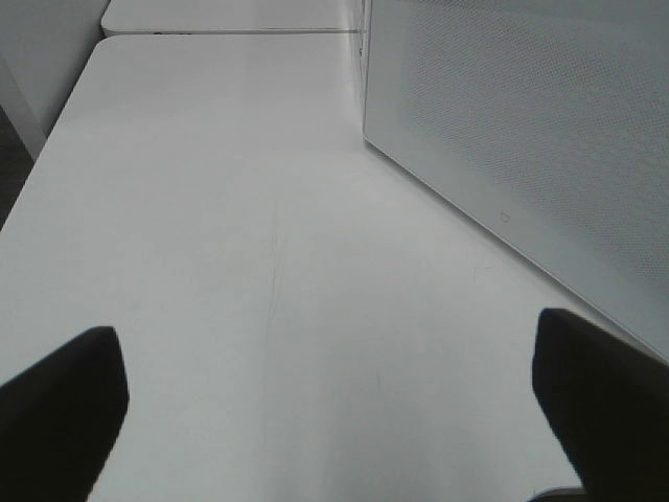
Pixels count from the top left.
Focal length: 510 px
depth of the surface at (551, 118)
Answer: It's roughly 365 millimetres from the lens.
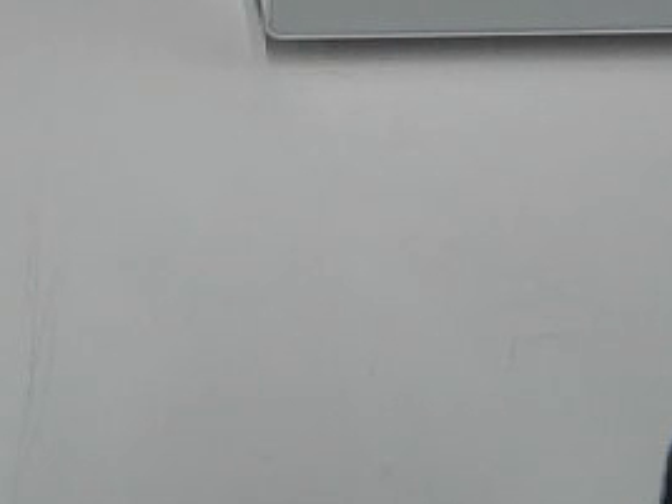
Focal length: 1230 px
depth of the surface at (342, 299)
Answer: It's roughly 464 millimetres from the lens.
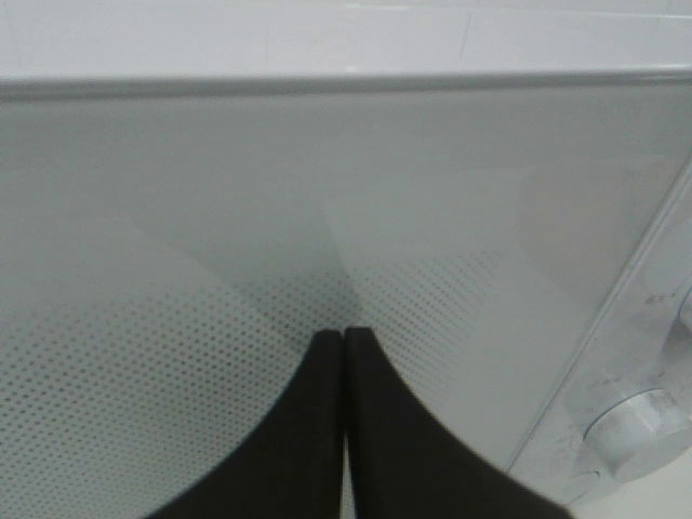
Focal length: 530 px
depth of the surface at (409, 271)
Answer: It's roughly 128 millimetres from the lens.
